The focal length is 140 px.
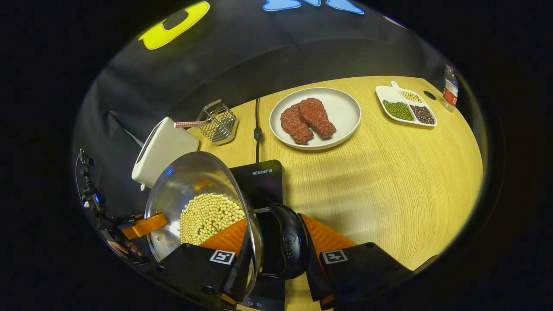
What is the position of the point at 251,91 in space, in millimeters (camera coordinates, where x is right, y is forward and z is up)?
(-91, 422, 266)

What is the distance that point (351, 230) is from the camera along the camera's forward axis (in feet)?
0.530

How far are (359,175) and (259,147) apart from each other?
8.65 inches

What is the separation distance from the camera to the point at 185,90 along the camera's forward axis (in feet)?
1.217

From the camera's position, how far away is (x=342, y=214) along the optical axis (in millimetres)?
181

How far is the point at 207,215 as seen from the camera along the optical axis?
178 mm

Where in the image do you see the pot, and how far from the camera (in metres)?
(185,185), 0.208 metres

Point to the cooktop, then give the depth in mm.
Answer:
[259, 175], 205 mm

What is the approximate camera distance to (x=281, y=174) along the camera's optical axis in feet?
0.639

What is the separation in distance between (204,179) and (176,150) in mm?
212

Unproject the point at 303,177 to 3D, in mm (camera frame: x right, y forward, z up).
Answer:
(47, 241, -37)

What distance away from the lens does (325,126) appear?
250mm

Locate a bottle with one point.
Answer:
(450, 88)

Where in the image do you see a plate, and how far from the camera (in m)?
(341, 110), 0.275 m

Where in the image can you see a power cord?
(257, 129)

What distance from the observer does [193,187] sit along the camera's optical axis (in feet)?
0.688

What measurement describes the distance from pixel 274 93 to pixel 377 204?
46.2 cm

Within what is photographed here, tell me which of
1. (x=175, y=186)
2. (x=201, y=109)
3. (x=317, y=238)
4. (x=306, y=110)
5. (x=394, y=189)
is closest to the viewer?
(x=317, y=238)

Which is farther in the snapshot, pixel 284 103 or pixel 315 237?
pixel 284 103

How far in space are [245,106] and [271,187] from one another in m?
0.376

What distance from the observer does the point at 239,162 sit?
0.311m

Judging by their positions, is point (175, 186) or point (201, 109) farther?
point (201, 109)
